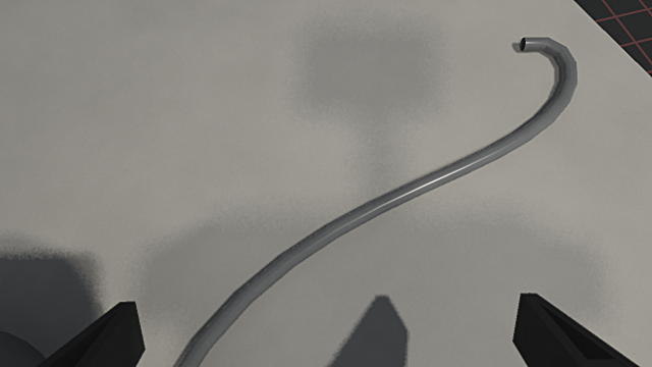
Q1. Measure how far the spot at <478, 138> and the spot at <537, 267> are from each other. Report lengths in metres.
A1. About 0.060 metres, straight-line.

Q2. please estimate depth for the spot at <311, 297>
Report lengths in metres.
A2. About 0.155 metres from the camera.

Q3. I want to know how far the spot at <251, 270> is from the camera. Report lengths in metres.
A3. Looks like 0.160 metres.

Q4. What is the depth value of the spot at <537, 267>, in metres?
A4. The camera is 0.157 metres from the spot at <537, 267>.

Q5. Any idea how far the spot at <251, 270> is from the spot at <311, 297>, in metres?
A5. approx 0.026 metres

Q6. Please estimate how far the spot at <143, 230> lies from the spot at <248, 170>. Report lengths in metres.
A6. The distance is about 0.049 metres.

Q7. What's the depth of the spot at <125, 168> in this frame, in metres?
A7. It's 0.180 metres away.

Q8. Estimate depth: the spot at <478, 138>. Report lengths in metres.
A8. Maybe 0.181 metres.

